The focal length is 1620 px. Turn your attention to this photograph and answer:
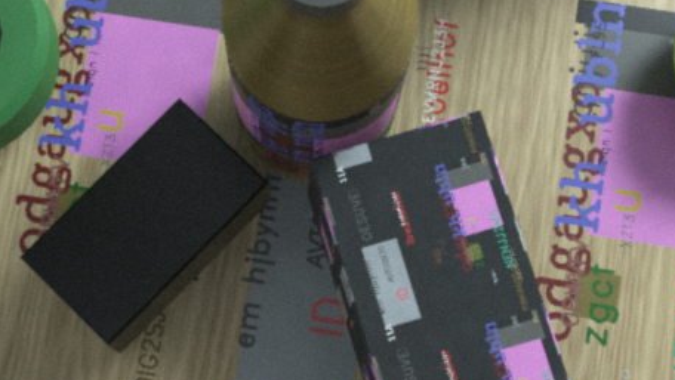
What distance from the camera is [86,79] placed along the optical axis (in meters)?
0.64

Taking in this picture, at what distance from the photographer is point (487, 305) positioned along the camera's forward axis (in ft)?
1.79

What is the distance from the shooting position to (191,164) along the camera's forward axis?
1.932 ft

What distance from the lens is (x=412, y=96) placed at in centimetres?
63.8

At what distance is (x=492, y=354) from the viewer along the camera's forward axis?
0.54 metres

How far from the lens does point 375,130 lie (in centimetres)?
57.1

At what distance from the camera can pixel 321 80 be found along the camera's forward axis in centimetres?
49.0
